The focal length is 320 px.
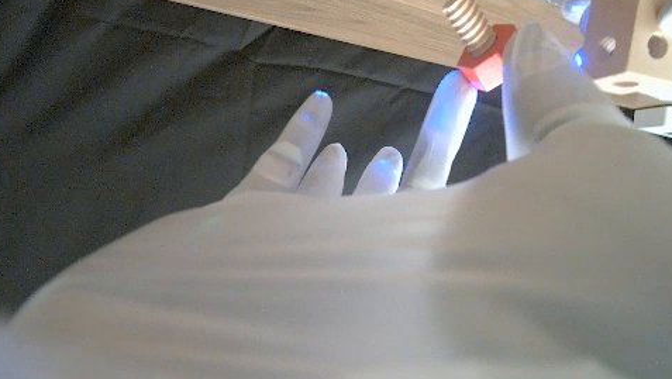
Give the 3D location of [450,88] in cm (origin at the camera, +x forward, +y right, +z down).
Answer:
(12.3, 4.7, -3.8)

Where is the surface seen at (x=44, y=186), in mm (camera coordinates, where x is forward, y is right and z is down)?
(532, -440, -5)

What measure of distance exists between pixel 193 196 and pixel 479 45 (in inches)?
21.11

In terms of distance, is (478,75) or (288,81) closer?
(478,75)

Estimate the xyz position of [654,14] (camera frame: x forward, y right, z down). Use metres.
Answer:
(0.138, 0.157, -0.080)

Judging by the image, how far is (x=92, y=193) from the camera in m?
0.54

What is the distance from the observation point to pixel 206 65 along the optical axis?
0.54 meters

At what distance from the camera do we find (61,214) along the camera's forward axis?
540 mm

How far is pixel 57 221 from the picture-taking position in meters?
0.54

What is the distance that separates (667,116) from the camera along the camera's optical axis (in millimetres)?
574

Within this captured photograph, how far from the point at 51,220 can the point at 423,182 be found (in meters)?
0.63

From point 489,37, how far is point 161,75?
0.55 m

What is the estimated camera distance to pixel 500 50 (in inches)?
4.25

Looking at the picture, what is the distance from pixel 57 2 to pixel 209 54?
20.9 cm

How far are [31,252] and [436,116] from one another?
2.180ft

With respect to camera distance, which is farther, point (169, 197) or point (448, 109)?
point (169, 197)

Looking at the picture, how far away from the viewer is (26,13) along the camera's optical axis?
50.5 cm

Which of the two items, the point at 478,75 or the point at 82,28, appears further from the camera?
the point at 82,28

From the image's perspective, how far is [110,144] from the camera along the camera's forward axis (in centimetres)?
53.4

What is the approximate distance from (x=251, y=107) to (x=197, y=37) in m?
0.13

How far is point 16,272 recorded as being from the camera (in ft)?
1.78
